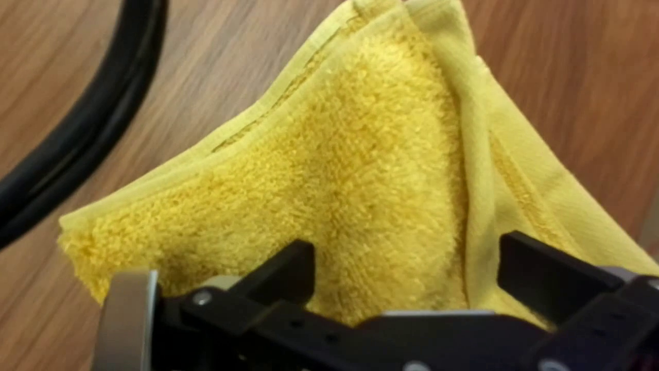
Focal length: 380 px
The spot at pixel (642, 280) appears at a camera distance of 0.109 metres.
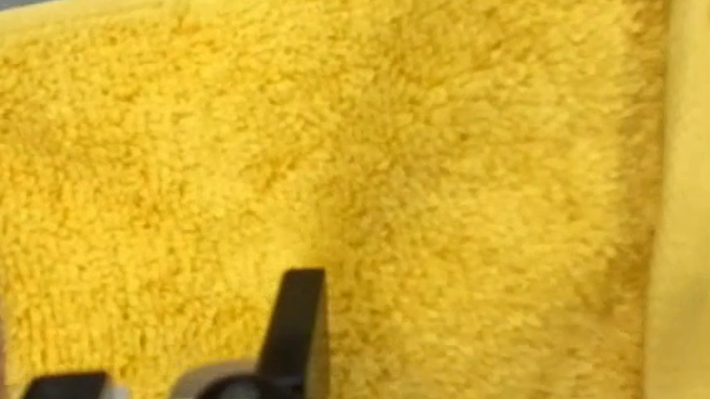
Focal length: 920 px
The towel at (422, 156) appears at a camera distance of 0.181 metres.
